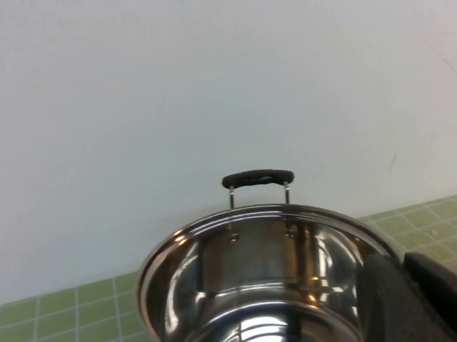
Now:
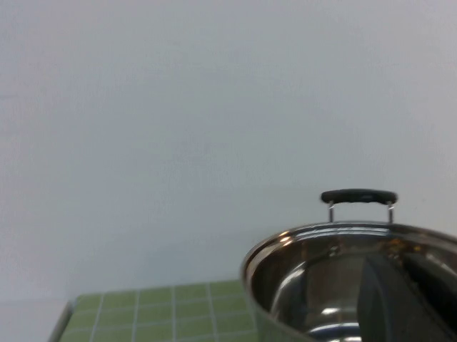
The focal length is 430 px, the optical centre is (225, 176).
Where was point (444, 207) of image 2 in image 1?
[335, 170]
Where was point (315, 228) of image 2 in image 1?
[211, 219]
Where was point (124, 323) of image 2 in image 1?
[23, 340]
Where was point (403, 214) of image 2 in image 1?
[299, 181]
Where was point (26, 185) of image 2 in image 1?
out of view
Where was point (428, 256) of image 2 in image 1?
[319, 232]
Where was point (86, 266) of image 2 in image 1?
out of view
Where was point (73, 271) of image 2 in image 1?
out of view
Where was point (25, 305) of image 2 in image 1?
out of view
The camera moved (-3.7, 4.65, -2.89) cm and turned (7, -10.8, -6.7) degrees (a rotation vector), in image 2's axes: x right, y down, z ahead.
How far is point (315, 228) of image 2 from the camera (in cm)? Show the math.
Same point in image 1: (211, 219)
Lens distortion: small
With the camera's turn undone = (211, 219) rotated by (-7, 10.8, 6.7) degrees = (285, 277)
Parallax in y = 277 − 228 = 49 px
Pixels from centre = 277 − 176 = 101 px
Depth = (focal length × move down − pixels from centre × move ahead) / parallax = (430 × 4.65 − 101 × (-2.89)) / 49 = (1999.5 − (-291.89)) / 49 = 2291.39 / 49 = 46.8 cm
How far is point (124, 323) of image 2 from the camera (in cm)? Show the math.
Same point in image 1: (23, 340)
Lens distortion: small
With the camera's turn undone = (23, 340) rotated by (-7, 10.8, 6.7) degrees = (88, 369)
Parallax in y = 369 − 323 = 46 px
Pixels from centre = 369 − 176 = 193 px
Depth = (focal length × move down − pixels from centre × move ahead) / parallax = (430 × 4.65 − 193 × (-2.89)) / 46 = (1999.5 − (-557.77)) / 46 = 2557.27 / 46 = 55.6 cm
